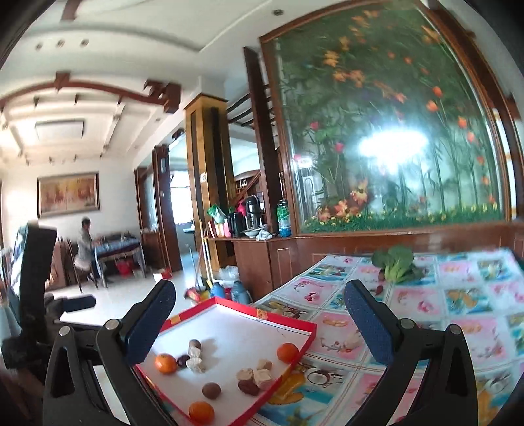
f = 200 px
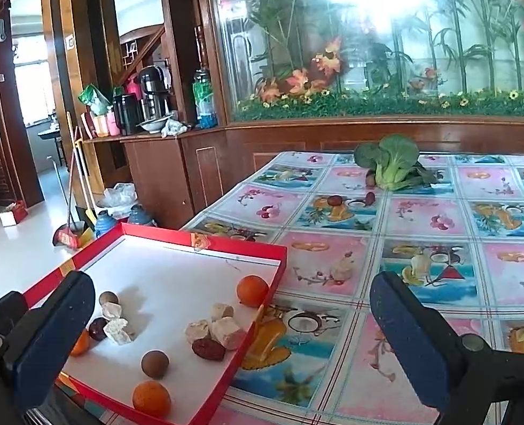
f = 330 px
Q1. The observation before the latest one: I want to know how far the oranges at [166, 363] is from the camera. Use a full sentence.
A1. From the lens, the oranges at [166, 363] are about 0.7 feet away.

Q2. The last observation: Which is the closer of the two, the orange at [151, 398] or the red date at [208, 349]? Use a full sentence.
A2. Between the red date at [208, 349] and the orange at [151, 398], the nearer to the camera turns out to be the orange.

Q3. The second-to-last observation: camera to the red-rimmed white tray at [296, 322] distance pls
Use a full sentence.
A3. The camera is separated from the red-rimmed white tray at [296, 322] by 1.1 feet.

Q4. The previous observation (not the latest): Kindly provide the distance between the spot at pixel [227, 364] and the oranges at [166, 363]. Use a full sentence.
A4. In the real scene, the spot at pixel [227, 364] and the oranges at [166, 363] are separated by 0.3 feet, point to point.

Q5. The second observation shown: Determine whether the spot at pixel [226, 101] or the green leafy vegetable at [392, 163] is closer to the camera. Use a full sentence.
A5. Looking at the spot at pixel [226, 101] and the green leafy vegetable at [392, 163], the camera sits closer to the green leafy vegetable at [392, 163].

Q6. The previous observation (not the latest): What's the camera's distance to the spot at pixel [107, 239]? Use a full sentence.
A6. Seen from the camera, the spot at pixel [107, 239] lies at a depth of 10.8 feet.

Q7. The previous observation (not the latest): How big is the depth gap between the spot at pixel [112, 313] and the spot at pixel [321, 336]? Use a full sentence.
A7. Behind the spot at pixel [321, 336], at a greater camera distance, sits the spot at pixel [112, 313], by 4.8 feet.

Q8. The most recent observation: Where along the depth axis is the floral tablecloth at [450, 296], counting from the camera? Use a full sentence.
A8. The camera sees the floral tablecloth at [450, 296] at a depth of 1.0 feet.

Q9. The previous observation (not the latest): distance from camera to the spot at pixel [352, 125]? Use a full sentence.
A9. The camera is separated from the spot at pixel [352, 125] by 4.2 feet.

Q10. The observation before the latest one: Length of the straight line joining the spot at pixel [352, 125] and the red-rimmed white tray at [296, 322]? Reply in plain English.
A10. Straight-line distance, the spot at pixel [352, 125] to the red-rimmed white tray at [296, 322]: 4.8 feet.

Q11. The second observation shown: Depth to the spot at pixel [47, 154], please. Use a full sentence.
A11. The distance between the lens and the spot at pixel [47, 154] is 12.7 feet.

